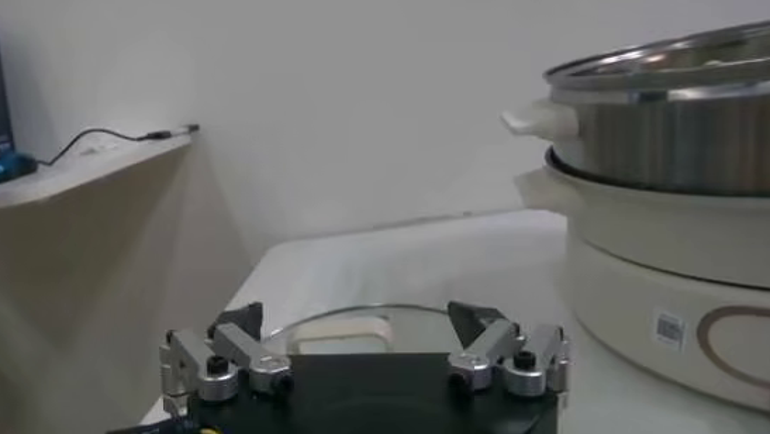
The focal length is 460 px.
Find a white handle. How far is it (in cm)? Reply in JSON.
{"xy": [545, 120], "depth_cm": 34.1}
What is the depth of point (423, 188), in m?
0.723
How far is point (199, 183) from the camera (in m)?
0.785
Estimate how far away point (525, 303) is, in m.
0.458
